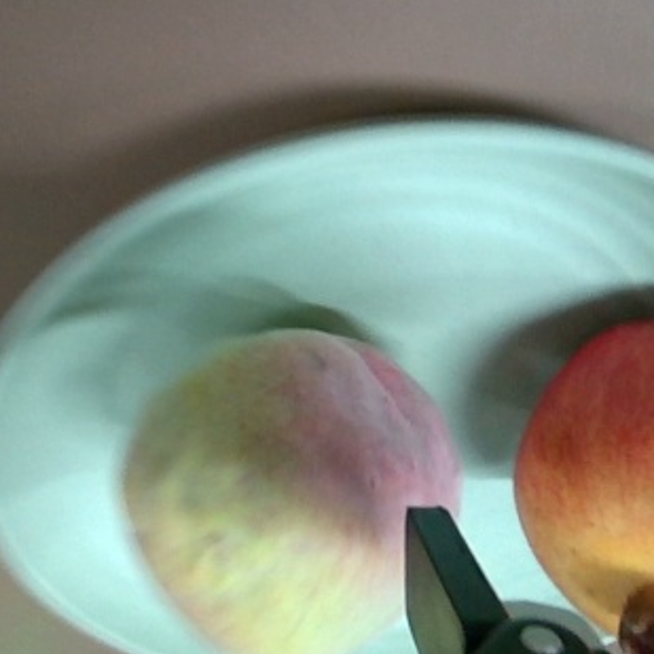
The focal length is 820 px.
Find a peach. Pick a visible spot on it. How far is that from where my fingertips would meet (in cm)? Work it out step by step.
Where the fingertips would meet: pixel (165, 525), depth ≈ 16.4 cm
Peach: pixel (278, 468), depth ≈ 16.9 cm
Forward = object depth - fingertip depth = 16.9 - 16.4 = 0.5 cm
Right of the fingertips ≈ 2.3 cm
Down from the fingertips ≈ -1.0 cm
Distance = √(forward² + right² + down²) = √(0.5² + 2.3² + (-1.0)²) = 2.6 cm
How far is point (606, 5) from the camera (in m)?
0.17
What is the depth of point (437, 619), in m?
0.12
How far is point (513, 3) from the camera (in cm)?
17.2
